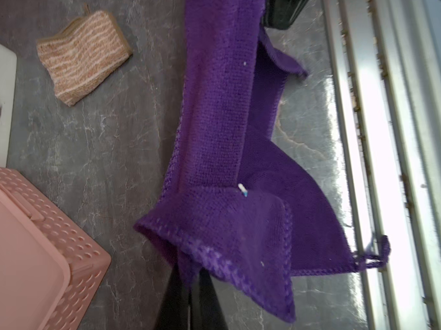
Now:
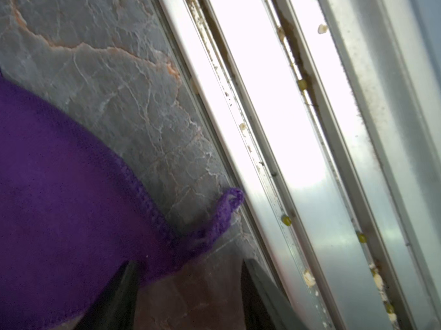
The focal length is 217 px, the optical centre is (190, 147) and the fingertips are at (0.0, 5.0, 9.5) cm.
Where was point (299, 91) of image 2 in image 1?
[404, 208]
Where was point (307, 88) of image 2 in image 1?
[408, 208]
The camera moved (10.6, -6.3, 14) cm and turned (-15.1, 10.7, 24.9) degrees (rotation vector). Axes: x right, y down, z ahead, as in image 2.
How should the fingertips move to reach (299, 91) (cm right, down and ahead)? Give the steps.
In image 1: (404, 208)
Lens distortion: small
With the camera's turn undone = (404, 208) rotated by (15.1, -10.7, -24.9) degrees = (332, 72)
Shift in x = 332 − 299 = 33 px
Pixels from centre = 332 − 190 = 142 px
Depth = (focal length × move right − pixels from centre × move ahead) ÷ shift = (217 × 10.6 − 142 × 14) ÷ 33 = (2300.2 − 1988) ÷ 33 = 312.2 ÷ 33 = 9.5 cm
Right of the camera ≈ 4.9 cm
Down from the camera ≈ -2.3 cm
Offset = (right, down, depth) − fingertips = (4.9, -2.3, 9.5) − (0.0, 5.0, 9.5) = (4.9, -7.3, 0.0) cm
Is that point where the fingertips would close? no
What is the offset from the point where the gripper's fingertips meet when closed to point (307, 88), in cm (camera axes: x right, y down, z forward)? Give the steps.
In image 1: (408, 208)
Lens distortion: small
With the camera's turn undone = (408, 208) rotated by (15.1, -10.7, -24.9) degrees = (335, 71)
Shift in x = 335 − 307 = 28 px
Pixels from centre = 335 − 190 = 145 px
Depth = (focal length × move right − pixels from centre × move ahead) ÷ shift = (217 × 10.6 − 145 × 14) ÷ 28 = (2300.2 − 2030) ÷ 28 = 270.2 ÷ 28 = 9.7 cm
Right of the camera ≈ 5.2 cm
Down from the camera ≈ -2.4 cm
Offset = (right, down, depth) − fingertips = (5.2, -2.4, 9.7) − (0.0, 5.0, 9.5) = (5.2, -7.4, 0.2) cm
Is that point where the fingertips would close? no
